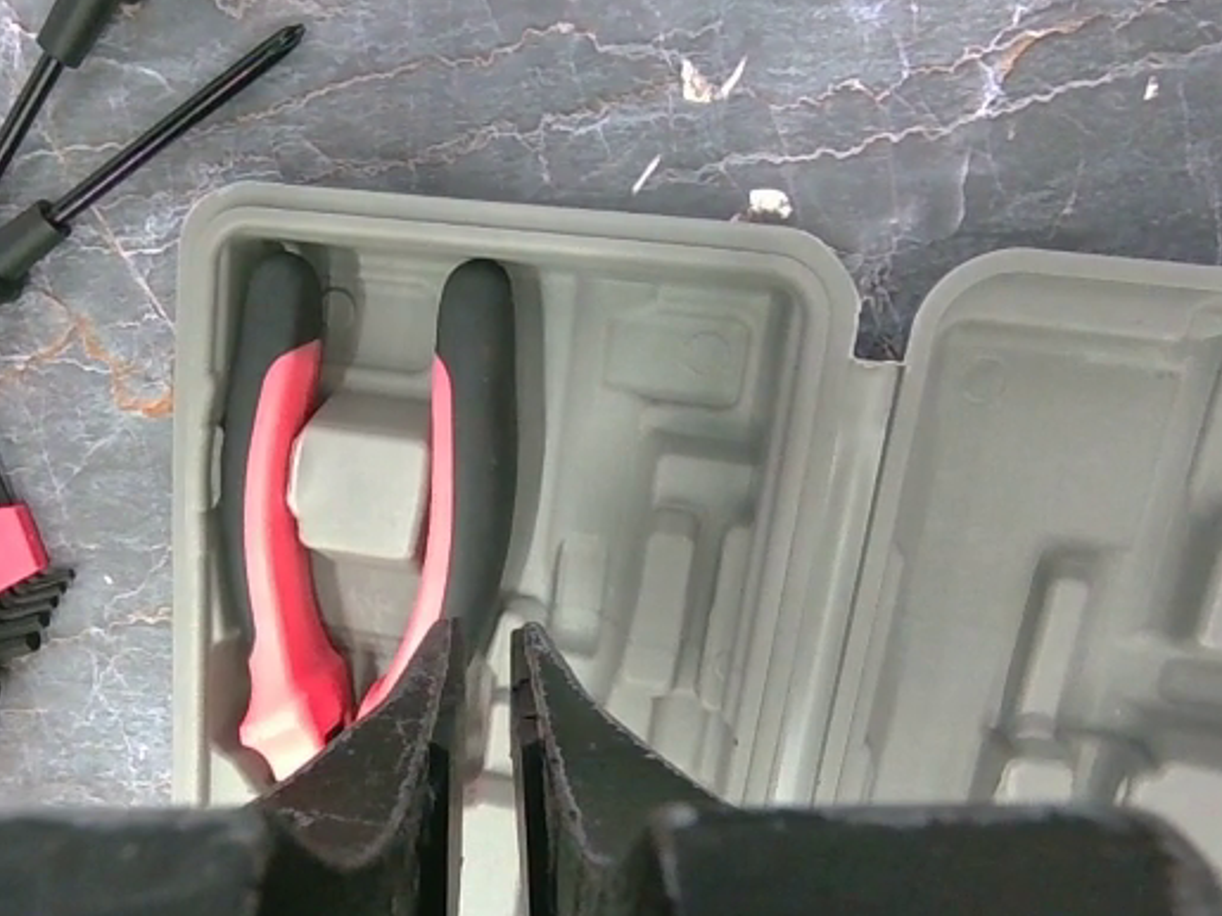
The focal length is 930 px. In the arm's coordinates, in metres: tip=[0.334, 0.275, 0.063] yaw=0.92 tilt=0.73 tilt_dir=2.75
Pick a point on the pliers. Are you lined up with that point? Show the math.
Pliers: pixel (300, 708)
Going straight down, the gripper lands at: (527, 593)
Gap right in the image ~ -0.045 m
Gap up in the image ~ -0.025 m
Image right, in the arm's axes = (cos(yaw), sin(yaw)) = (cos(0.92), sin(0.92)) = (0.606, 0.796)
Image up, in the arm's axes = (-sin(yaw), cos(yaw)) = (-0.796, 0.606)
Move = gap right * image right + gap up * image up = -0.045 * (0.606, 0.796) + (-0.025) * (-0.796, 0.606) = (-0.007, -0.051) m
Target = tip + move = (0.334, 0.275) + (-0.007, -0.051) = (0.327, 0.224) m
Length of the move = sqrt((-0.007)**2 + (-0.051)**2) = 0.051 m
Lined up (within 0.02 m)? 0.051 >= 0.02, so no
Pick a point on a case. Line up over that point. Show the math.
Case: pixel (959, 573)
Going straight down, the gripper lands at: (527, 593)
Gap right in the image ~ 0.080 m
Gap up in the image ~ 0.006 m
Image right, in the arm's axes = (cos(yaw), sin(yaw)) = (cos(0.92), sin(0.92)) = (0.606, 0.796)
Image up, in the arm's axes = (-sin(yaw), cos(yaw)) = (-0.796, 0.606)
Move = gap right * image right + gap up * image up = 0.080 * (0.606, 0.796) + 0.006 * (-0.796, 0.606) = (0.044, 0.067) m
Target = tip + move = (0.334, 0.275) + (0.044, 0.067) = (0.378, 0.342) m
Length of the move = sqrt(0.044**2 + 0.067**2) = 0.080 m
Lined up before moving (within 0.02 m)? 0.080 >= 0.02, so no
